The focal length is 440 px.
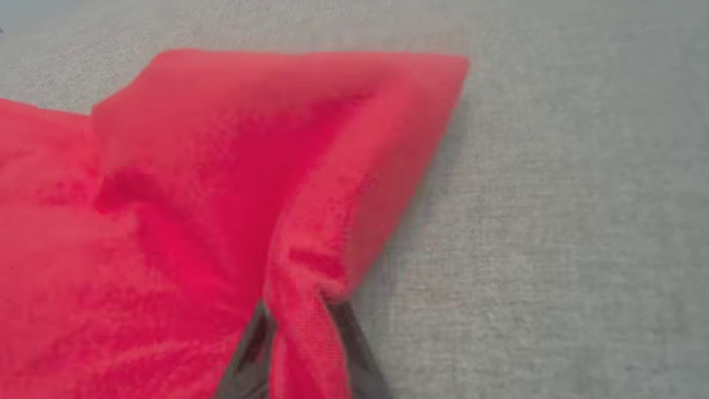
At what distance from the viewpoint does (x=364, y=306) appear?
0.336 feet

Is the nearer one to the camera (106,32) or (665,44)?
(665,44)

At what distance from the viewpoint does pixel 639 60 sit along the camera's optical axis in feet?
0.440

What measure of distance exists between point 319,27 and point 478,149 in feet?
0.322

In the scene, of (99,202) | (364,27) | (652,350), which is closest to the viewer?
(652,350)

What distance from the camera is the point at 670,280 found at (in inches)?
3.67

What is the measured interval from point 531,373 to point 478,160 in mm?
56

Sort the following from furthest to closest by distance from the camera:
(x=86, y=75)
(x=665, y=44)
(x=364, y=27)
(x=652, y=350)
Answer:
(x=86, y=75) > (x=364, y=27) > (x=665, y=44) > (x=652, y=350)

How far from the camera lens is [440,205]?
0.379 feet

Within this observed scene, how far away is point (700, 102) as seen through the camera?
12.0 cm

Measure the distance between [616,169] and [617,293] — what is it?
0.107 feet

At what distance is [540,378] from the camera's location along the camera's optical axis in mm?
86

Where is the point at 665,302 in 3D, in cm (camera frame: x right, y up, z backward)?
(5.9, -2.0, -9.0)

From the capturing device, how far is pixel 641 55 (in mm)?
136

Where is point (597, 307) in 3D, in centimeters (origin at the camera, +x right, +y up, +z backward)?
(4.7, -2.1, -9.2)

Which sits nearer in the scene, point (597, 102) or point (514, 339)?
point (514, 339)

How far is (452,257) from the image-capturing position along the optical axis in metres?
0.105

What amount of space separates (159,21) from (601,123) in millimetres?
223

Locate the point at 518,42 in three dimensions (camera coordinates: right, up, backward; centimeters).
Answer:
(5.1, 4.9, -15.1)

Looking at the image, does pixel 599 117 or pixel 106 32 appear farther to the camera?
pixel 106 32

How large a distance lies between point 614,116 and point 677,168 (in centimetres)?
2.1

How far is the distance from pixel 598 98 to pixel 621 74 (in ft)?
0.037

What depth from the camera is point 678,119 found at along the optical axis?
11.8 centimetres
